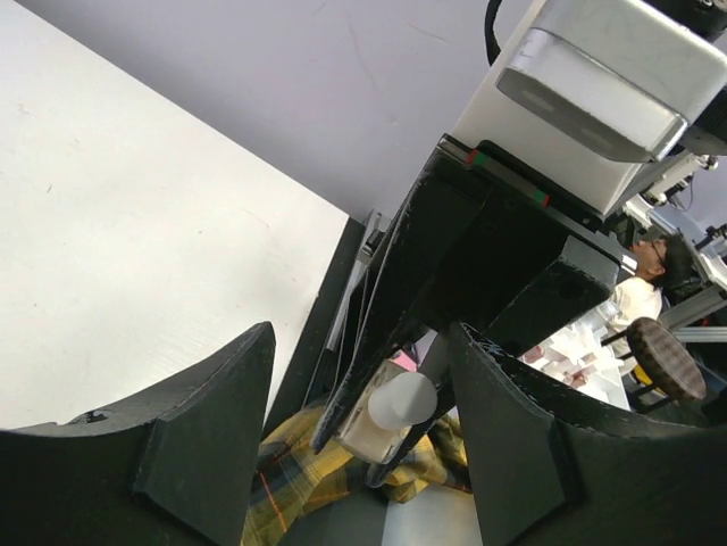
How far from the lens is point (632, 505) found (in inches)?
2.10

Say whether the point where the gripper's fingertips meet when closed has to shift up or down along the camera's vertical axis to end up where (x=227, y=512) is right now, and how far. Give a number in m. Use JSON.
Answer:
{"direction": "down", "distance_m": 0.034}

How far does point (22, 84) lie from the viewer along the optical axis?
56.5cm

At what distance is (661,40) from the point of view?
9.4 cm

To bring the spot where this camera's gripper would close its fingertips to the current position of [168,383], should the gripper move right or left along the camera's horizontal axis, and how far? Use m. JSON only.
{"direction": "left", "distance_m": 0.040}

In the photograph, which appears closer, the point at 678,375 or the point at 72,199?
the point at 72,199

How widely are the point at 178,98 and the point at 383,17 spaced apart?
1.204 feet

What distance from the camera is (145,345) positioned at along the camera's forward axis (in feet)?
1.523

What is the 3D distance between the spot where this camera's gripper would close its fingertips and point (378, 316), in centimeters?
2.2

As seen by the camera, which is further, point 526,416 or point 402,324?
point 402,324

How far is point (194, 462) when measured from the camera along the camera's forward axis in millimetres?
78

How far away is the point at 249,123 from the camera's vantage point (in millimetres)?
755

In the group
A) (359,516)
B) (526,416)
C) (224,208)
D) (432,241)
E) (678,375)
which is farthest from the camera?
(678,375)

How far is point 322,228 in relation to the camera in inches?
28.54

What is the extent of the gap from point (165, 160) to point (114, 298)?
24.0 cm

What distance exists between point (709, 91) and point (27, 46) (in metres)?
0.791

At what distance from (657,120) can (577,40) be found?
0.082 feet

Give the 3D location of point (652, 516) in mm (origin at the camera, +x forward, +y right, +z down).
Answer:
(50, 32, 27)

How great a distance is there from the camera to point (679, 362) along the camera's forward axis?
138.7cm

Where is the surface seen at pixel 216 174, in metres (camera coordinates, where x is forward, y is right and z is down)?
(0.662, -0.221, -0.157)

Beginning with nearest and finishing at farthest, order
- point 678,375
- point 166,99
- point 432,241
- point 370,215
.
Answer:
1. point 432,241
2. point 166,99
3. point 370,215
4. point 678,375

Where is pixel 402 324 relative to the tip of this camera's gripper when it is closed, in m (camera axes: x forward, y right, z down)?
(0.020, 0.016, 0.000)

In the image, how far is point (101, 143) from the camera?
0.579 meters

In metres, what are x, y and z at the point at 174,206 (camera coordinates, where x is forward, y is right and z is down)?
(0.587, -0.252, -0.097)

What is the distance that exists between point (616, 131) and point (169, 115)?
717 millimetres

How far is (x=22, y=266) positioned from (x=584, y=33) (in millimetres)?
523

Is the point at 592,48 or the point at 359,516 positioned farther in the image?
the point at 359,516
